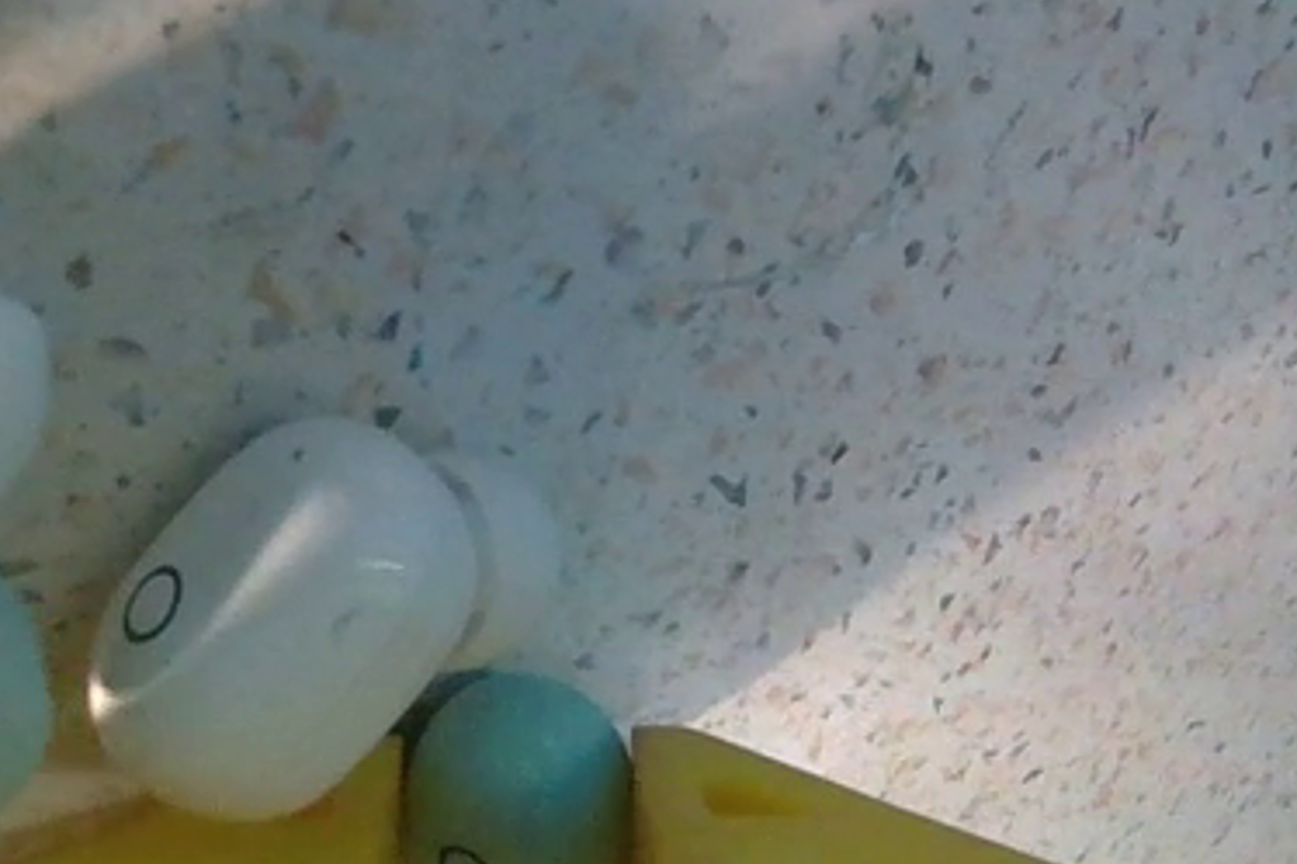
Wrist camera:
**Question:** left or right: which way must the white earbud at [289, 615] shift to be centred horizontally in the frame?
[A] left [B] right
**Answer:** B

**Question:** Where the small teal earbud at [514, 817] is the reference, is the white earbud at [289, 615] right or left of it in the photo?
[A] right [B] left
**Answer:** B

**Question:** Quick one: the white earbud at [289, 615] narrower than 3 cm?
[A] No [B] Yes
**Answer:** B

**Question:** To get to the small teal earbud at [514, 817], what vertical direction in the photo does the white earbud at [289, 615] need to move in?
[A] up [B] down
**Answer:** B

